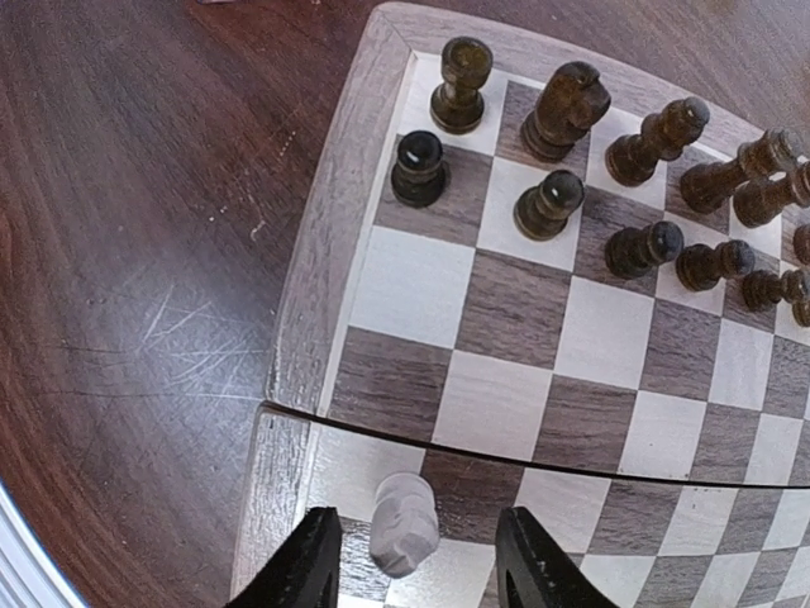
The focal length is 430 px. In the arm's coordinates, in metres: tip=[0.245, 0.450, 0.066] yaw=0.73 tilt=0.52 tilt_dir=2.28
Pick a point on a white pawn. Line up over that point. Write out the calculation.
White pawn: at (403, 541)
Going straight down, the gripper lands at: (418, 530)
Offset right in the picture ≈ -0.003 m
Offset up in the picture ≈ 0.003 m
Picture right, in the arm's axes = (cos(yaw), sin(yaw)) = (cos(0.73), sin(0.73)) = (0.745, 0.667)
Picture up, in the arm's axes = (-sin(yaw), cos(yaw)) = (-0.667, 0.745)
Move = offset right * picture right + offset up * picture up = -0.003 * (0.745, 0.667) + 0.003 * (-0.667, 0.745) = (-0.004, 0.000) m
Goal = tip + move = (0.245, 0.450) + (-0.004, 0.000) = (0.241, 0.450) m
Distance to move = sqrt((-0.004)^2 + 0.000^2) = 0.004 m
Lined up to begin with (within 0.02 m)? 0.004 < 0.02, so yes
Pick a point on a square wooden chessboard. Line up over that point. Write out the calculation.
Square wooden chessboard: at (437, 329)
Going straight down, the gripper lands at: (418, 530)
Offset right in the picture ≈ 0.006 m
Offset up in the picture ≈ 0.049 m
Picture right, in the arm's axes = (cos(yaw), sin(yaw)) = (cos(0.73), sin(0.73)) = (0.745, 0.667)
Picture up, in the arm's axes = (-sin(yaw), cos(yaw)) = (-0.667, 0.745)
Move = offset right * picture right + offset up * picture up = 0.006 * (0.745, 0.667) + 0.049 * (-0.667, 0.745) = (-0.028, 0.041) m
Goal = tip + move = (0.245, 0.450) + (-0.028, 0.041) = (0.217, 0.491) m
Distance to move = sqrt((-0.028)^2 + 0.041^2) = 0.050 m
Lined up to begin with (within 0.02 m)? 0.050 >= 0.02, so no
